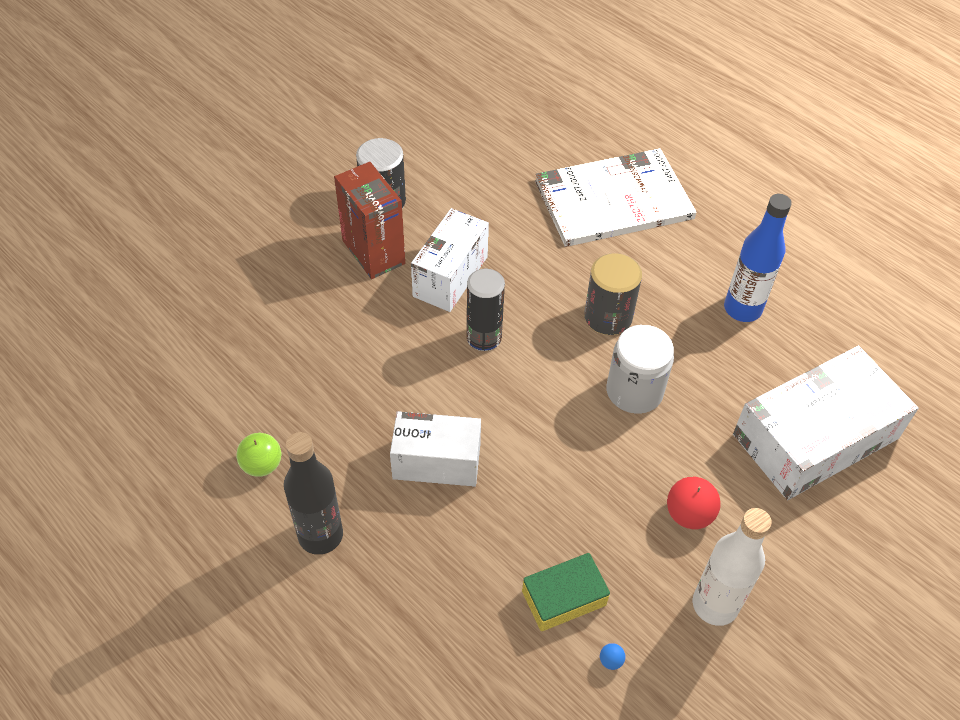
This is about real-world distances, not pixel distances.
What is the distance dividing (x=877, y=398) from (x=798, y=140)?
60.2 centimetres

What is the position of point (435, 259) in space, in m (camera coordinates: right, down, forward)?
(-0.066, -0.150, 1.574)

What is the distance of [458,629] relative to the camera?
4.346ft

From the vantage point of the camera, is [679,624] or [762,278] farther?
[762,278]

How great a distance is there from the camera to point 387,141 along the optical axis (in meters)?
1.677

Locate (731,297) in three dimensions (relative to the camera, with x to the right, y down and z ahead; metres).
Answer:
(0.380, -0.094, 1.599)

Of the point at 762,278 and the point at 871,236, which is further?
the point at 871,236

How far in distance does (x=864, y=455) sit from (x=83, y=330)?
114.9 centimetres

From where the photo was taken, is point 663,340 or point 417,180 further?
point 417,180

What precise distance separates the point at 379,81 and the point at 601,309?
0.678 metres

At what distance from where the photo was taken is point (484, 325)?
152.1 centimetres

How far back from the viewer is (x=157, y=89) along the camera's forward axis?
1.904m

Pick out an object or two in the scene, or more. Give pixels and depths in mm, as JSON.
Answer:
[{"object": "jar", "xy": [640, 369], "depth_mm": 1429}]

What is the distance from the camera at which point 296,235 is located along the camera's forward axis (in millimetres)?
1705

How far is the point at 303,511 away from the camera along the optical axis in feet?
4.211

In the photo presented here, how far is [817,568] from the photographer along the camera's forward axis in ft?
4.532

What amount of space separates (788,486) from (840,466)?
0.288 ft

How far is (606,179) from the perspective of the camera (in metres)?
1.767
